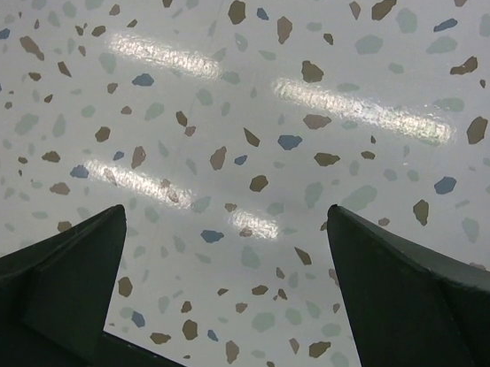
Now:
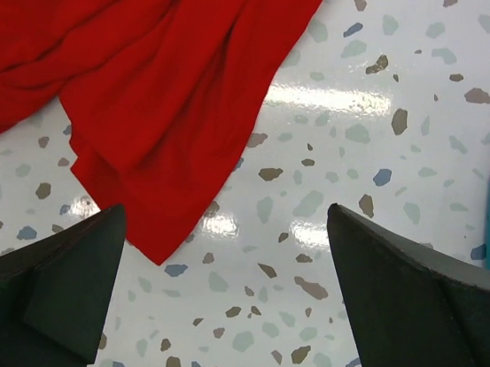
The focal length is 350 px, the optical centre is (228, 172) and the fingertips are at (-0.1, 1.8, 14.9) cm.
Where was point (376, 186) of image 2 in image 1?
[436, 193]
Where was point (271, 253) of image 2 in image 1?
[310, 239]
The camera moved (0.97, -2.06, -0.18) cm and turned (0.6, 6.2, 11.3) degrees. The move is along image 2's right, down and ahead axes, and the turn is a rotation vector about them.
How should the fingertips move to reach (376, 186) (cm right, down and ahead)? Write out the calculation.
Same point in image 1: (436, 193)
Lens distortion: small
Without the rotation = (436, 193) rotated by (-0.6, -6.2, -11.3) degrees = (388, 160)
Shift in y = 160 - 186 = -26 px
Pixels from centre = 160 - 172 = -12 px
Depth = (focal length × move down - pixels from centre × move ahead) / shift = (350 × (-2.06) - (-12) × (-0.18)) / (-26) = (-721 - 2.16) / (-26) = -723.16 / (-26) = 27.8 cm
Right of the camera = (x - centre x) × depth / focal length = (376 - 228) × 27.8 / 350 = 11.8 cm
Down from the camera = (y - centre y) × depth / focal length = (186 - 172) × 27.8 / 350 = 1.1 cm
From the fingertips = (right, down, depth) - fingertips = (11.8, 1.1, 27.8) - (-0.1, 1.8, 14.9) = (11.9, -0.7, 12.9) cm
Between the fingers? no
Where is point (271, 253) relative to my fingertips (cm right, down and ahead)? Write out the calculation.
Same point in image 1: (310, 239)
Lens distortion: small
Without the rotation = (310, 239) rotated by (-0.6, -6.2, -11.3) degrees = (283, 228)
Shift in y = 228 - 253 = -25 px
Pixels from centre = 228 - 172 = 56 px
Depth = (focal length × move down - pixels from centre × move ahead) / shift = (350 × (-2.06) - 56 × (-0.18)) / (-25) = (-721 - (-10.08)) / (-25) = -710.92 / (-25) = 28.4 cm
Right of the camera = (x - centre x) × depth / focal length = (271 - 228) × 28.4 / 350 = 3.5 cm
Down from the camera = (y - centre y) × depth / focal length = (253 - 172) × 28.4 / 350 = 6.6 cm
From the fingertips = (right, down, depth) - fingertips = (3.5, 6.6, 28.4) - (-0.1, 1.8, 14.9) = (3.6, 4.8, 13.5) cm
Between the fingers? no
